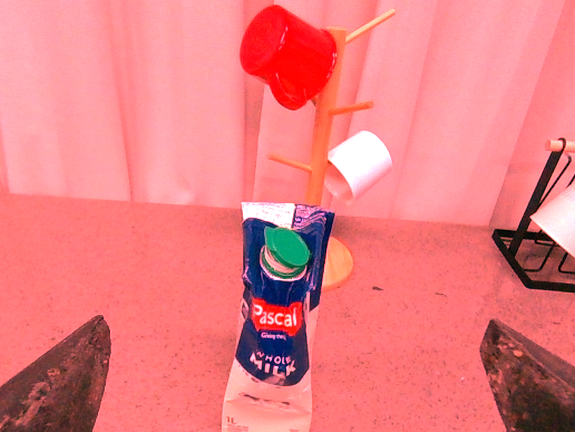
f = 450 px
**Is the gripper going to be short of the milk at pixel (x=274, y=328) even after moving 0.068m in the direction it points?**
Yep

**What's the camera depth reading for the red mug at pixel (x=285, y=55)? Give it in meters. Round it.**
~0.40m

